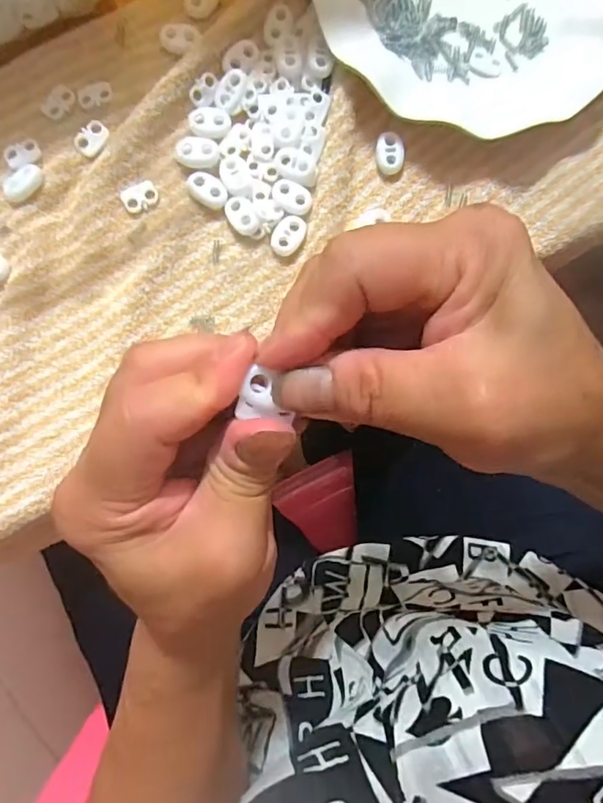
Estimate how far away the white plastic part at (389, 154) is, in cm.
29.2
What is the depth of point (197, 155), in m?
0.28
